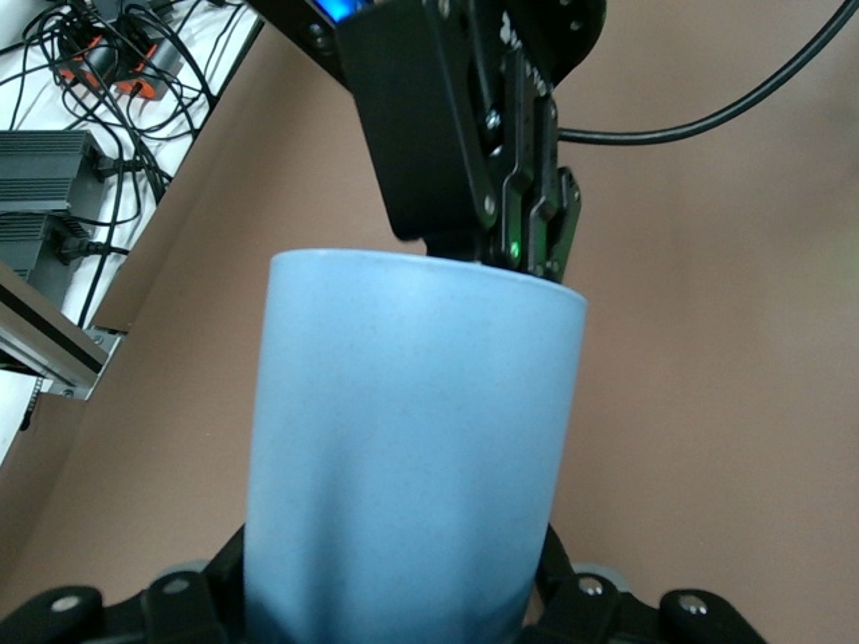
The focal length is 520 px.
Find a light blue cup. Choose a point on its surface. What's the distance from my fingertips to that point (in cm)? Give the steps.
Where the fingertips would meet: at (401, 524), depth ≈ 16.4 cm
Light blue cup: at (419, 374), depth ≈ 9.3 cm
Forward = object depth - fingertip depth = 9.3 - 16.4 = -7.1 cm
Right of the fingertips ≈ 0.8 cm
Down from the fingertips ≈ -5.4 cm
Distance = √(forward² + right² + down²) = √((-7.1)² + 0.8² + (-5.4)²) = 9.0 cm
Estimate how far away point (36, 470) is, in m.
0.458
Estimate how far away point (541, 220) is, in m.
0.153
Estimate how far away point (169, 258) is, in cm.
57.1
